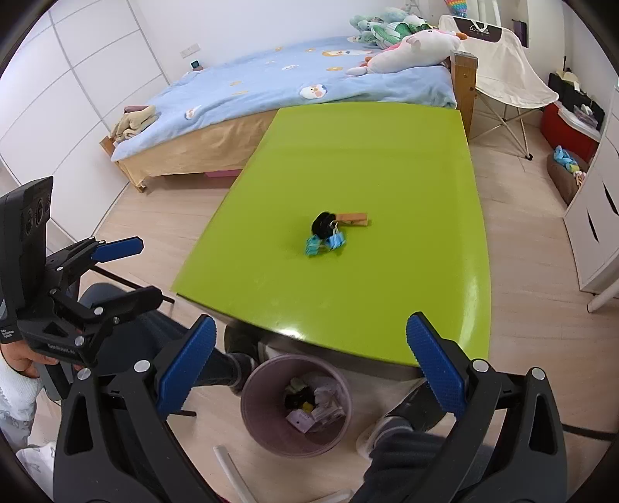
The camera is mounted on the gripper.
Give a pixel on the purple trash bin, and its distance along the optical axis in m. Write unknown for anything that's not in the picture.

(295, 404), 0.49 m

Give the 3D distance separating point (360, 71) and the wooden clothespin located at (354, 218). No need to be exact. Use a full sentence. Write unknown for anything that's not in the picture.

The distance from point (360, 71) to the wooden clothespin located at (354, 218) is 0.56 m.

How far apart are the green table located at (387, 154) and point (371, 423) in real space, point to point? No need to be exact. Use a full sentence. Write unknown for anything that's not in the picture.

From the green table located at (387, 154) to point (371, 423) it is 0.61 m.

